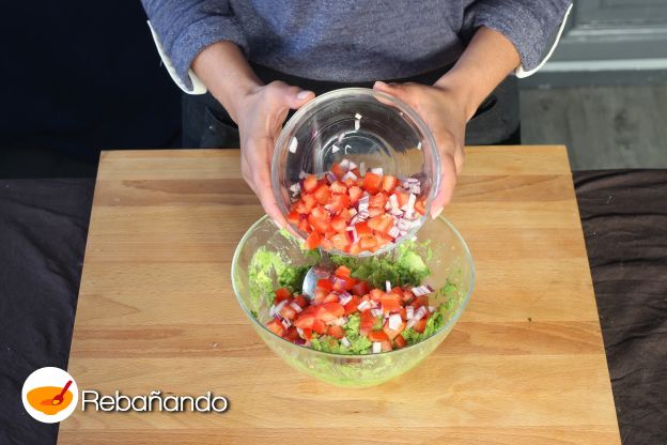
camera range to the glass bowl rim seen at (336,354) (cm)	103.2
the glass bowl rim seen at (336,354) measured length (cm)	20.4
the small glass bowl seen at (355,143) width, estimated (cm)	14.9
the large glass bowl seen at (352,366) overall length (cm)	21.4
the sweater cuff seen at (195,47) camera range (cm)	125.9
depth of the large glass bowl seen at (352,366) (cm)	106.4
